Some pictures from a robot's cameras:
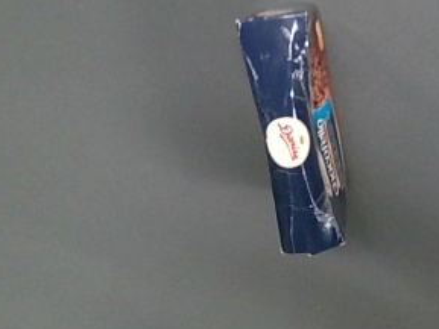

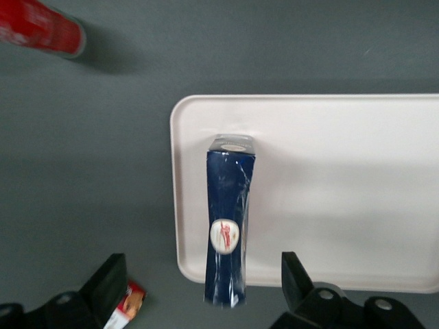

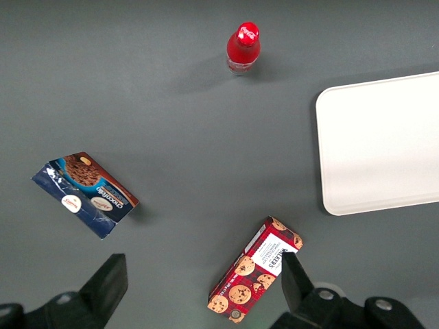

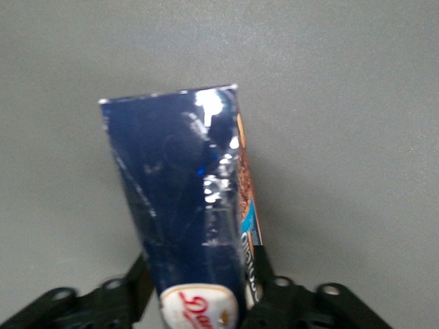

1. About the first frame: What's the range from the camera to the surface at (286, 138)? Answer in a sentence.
The surface at (286, 138) has a depth from the camera of 334 millimetres.
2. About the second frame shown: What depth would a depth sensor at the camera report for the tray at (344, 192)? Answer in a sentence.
The tray at (344, 192) has a depth from the camera of 351 millimetres.
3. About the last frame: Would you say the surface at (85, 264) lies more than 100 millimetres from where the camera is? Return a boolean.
True
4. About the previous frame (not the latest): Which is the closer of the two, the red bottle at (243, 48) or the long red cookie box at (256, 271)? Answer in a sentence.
Of the red bottle at (243, 48) and the long red cookie box at (256, 271), the one in front from the camera's view is the red bottle.
